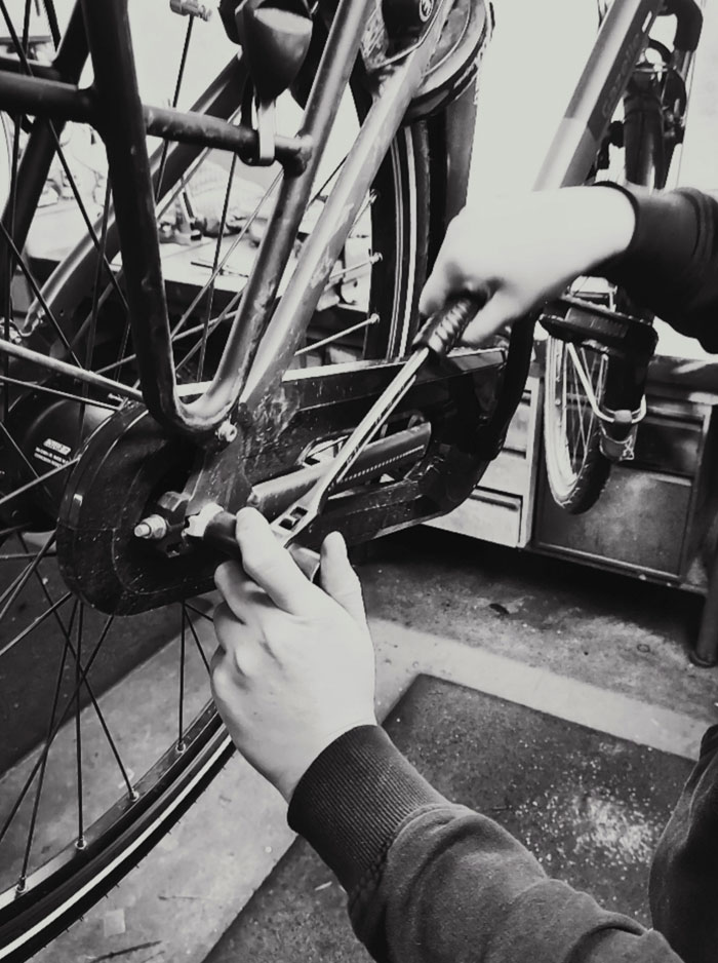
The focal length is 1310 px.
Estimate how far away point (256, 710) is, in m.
0.85
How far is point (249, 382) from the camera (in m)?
0.99
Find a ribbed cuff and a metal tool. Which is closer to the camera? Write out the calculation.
Ribbed cuff: at (357, 802), depth: about 82.2 cm
Metal tool: at (351, 448), depth: about 97.5 cm
Depths: 82.2 < 97.5
Closer: ribbed cuff
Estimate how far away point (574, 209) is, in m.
1.01
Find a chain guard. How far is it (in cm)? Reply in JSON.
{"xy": [254, 460], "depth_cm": 102.3}
